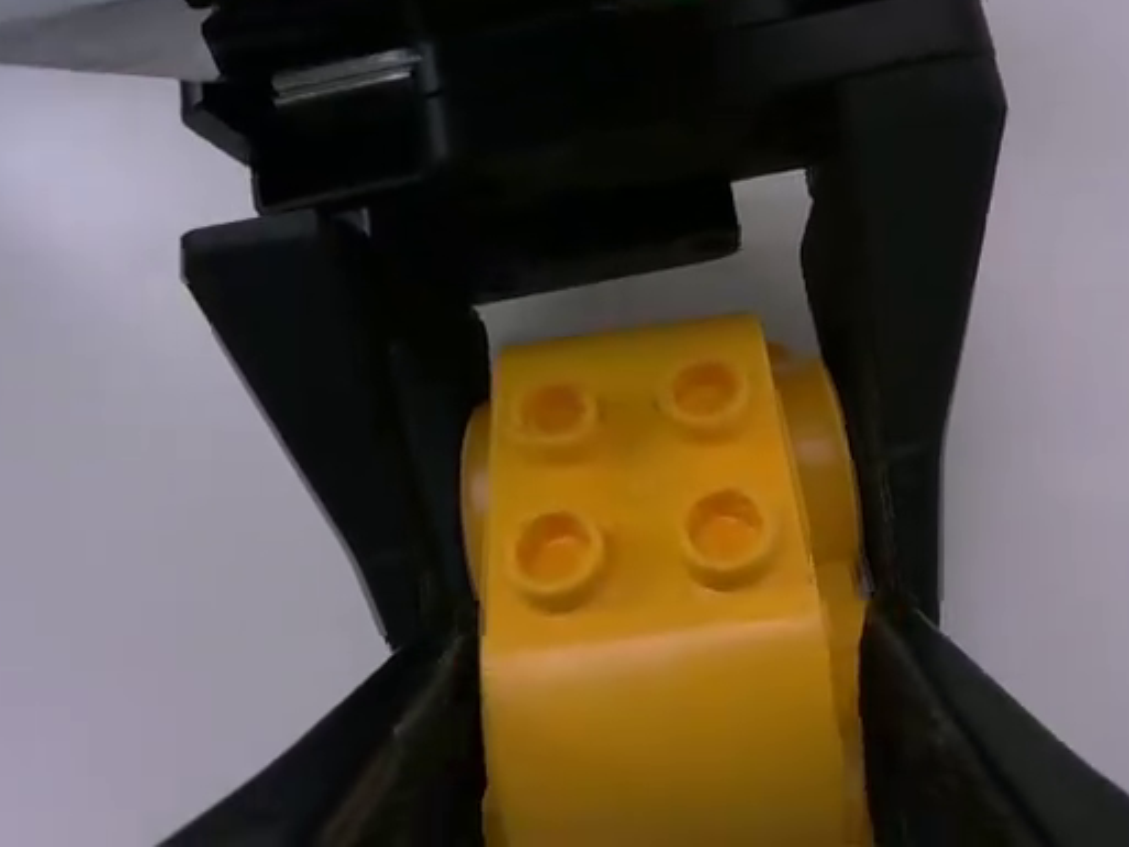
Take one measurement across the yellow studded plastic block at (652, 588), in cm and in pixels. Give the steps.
Real size ≈ 4.4 cm
Edge pixels: (482, 598), (854, 577)
Apparent size = √((854 - 482)² + (598 - 577)²) = 373 px
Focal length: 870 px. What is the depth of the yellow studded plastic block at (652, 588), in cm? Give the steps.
Depth = focal length · real size / apparent size = 870 · 4.4 / 373 = 10.3 cm
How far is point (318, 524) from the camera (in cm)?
16.1
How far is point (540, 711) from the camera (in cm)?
8.6
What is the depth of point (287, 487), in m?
0.167
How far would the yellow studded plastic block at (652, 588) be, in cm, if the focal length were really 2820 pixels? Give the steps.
Depth = focal length · real size / apparent size = 2820 · 4.4 / 373 = 33.3 cm
